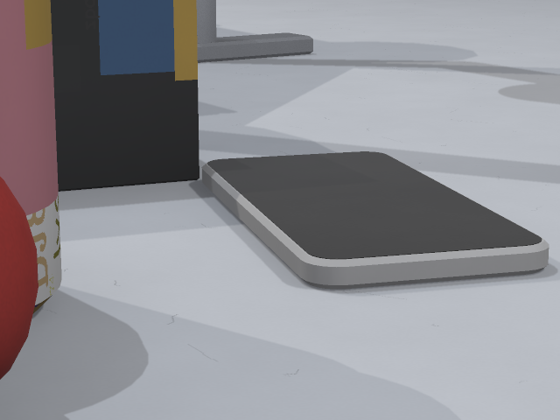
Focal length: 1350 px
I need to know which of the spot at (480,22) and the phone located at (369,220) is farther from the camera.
The spot at (480,22) is more distant.
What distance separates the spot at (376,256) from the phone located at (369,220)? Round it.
That's roughly 4 cm.
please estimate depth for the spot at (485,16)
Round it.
Depth: 116 cm.
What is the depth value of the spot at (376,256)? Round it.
I'd estimate 36 cm.
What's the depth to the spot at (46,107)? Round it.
Estimated at 32 cm.
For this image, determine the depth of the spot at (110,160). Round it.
That's 48 cm.
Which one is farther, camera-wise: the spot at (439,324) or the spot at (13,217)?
Probably the spot at (439,324).
